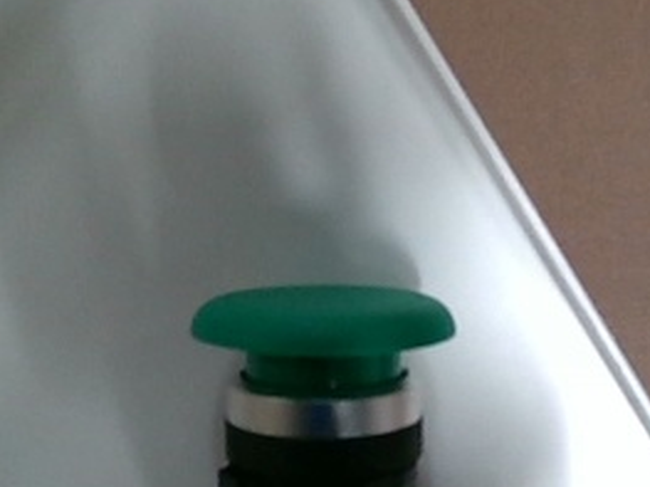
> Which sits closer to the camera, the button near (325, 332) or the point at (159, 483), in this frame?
The button near (325, 332).
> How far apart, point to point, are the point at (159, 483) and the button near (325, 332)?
Roughly 5.2 centimetres.
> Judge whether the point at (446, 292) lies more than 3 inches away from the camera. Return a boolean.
True
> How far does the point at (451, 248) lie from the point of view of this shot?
Roughly 15.7 centimetres.
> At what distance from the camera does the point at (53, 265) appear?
Roughly 16.4 centimetres.
